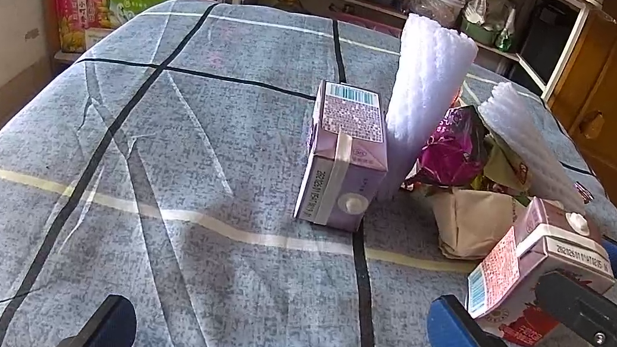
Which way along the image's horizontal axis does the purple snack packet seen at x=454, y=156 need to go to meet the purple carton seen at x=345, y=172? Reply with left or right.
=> Left
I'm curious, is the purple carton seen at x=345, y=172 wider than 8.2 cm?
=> No
